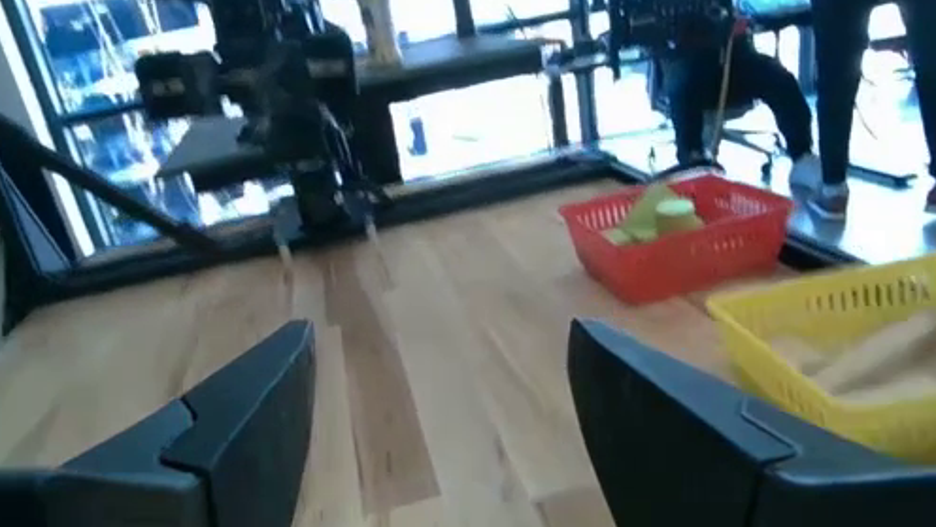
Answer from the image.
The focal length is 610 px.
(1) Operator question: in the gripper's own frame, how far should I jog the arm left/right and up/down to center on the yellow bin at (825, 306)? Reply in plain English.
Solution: Move the gripper 0.250 metres to the right and 0.108 metres down.
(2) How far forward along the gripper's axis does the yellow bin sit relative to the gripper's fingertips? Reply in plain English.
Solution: 0.228 metres ahead.
